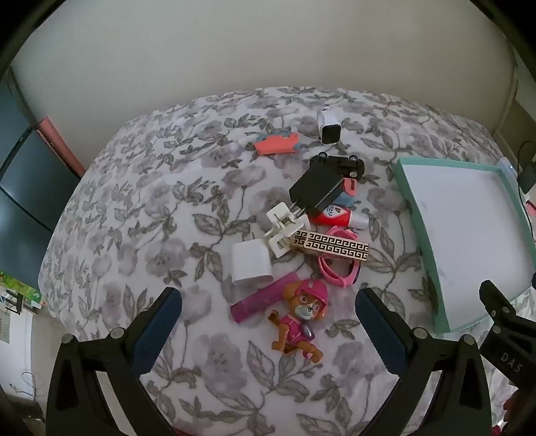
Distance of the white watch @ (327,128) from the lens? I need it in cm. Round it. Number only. 27
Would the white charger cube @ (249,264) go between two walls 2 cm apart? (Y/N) N
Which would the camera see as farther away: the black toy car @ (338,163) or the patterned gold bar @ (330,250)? black toy car
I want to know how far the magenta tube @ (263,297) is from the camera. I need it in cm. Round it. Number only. 20
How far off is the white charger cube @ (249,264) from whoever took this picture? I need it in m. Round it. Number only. 0.20
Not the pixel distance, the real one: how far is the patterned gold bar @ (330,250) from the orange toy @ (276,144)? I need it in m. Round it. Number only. 0.19
